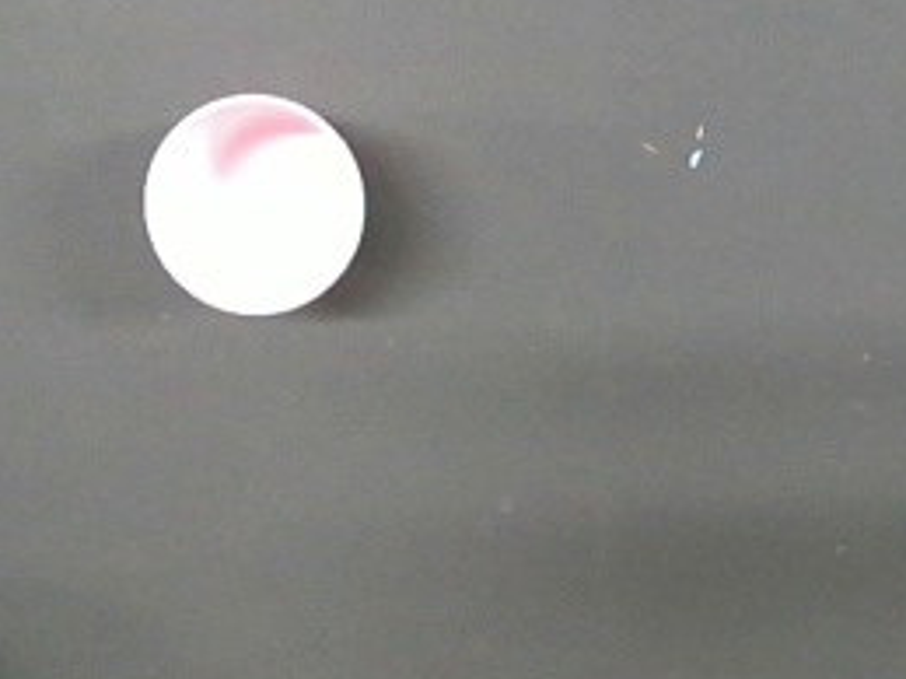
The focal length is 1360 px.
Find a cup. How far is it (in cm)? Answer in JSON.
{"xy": [250, 204], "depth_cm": 51.6}
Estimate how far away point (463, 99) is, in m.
0.54
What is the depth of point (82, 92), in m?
0.54
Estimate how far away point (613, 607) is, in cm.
59.7
